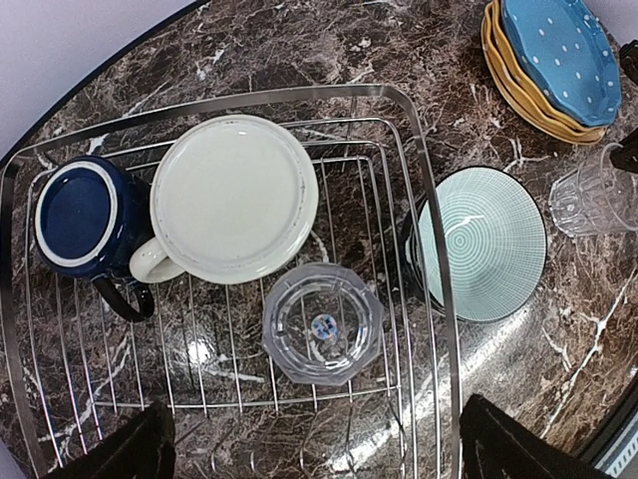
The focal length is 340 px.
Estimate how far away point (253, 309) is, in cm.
28.9
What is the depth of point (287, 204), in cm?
18.7
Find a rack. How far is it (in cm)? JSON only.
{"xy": [87, 368], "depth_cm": 27.8}
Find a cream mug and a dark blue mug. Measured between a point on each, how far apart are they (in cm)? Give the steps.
Cream mug: pixel (235, 190), depth ≈ 18.8 cm
Dark blue mug: pixel (92, 210), depth ≈ 18.6 cm
Offset in the image plane ≈ 9.6 cm
Depth offset = 18.8 - 18.6 = 0.2 cm
Total distance = sqrt(offset in the image plane^2 + depth offset^2) = sqrt(9.6^2 + 0.2^2) = 9.6 cm
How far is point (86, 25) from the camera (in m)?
0.27
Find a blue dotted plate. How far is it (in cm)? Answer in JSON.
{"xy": [559, 42], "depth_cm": 25.9}
